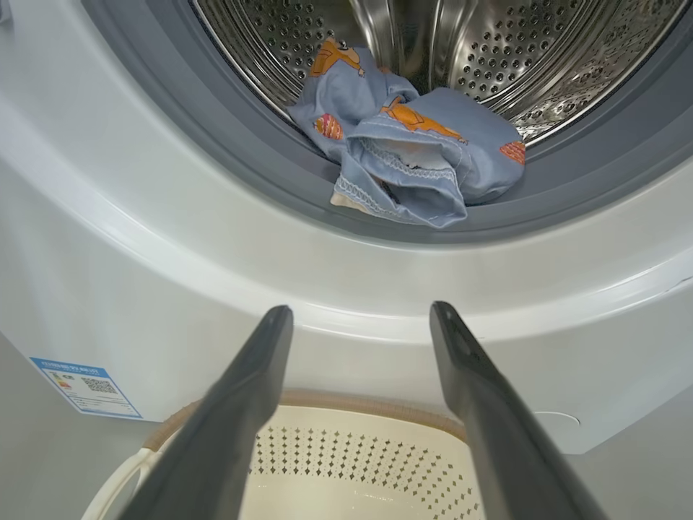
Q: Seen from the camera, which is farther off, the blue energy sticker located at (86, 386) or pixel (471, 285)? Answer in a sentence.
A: The blue energy sticker located at (86, 386) is further.
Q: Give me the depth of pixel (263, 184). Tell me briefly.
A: Looks like 8.0 in.
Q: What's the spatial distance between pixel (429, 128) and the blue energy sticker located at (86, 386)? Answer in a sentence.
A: It's about 15.2 in.
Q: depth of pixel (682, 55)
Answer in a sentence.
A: It's roughly 6.8 in from the lens.
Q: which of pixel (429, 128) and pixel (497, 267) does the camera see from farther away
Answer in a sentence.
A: Pixel (497, 267) is farther.
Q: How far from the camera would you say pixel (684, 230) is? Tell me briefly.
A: 8.0 in, roughly.
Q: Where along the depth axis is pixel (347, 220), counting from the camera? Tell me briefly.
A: Depth: 8.6 in.
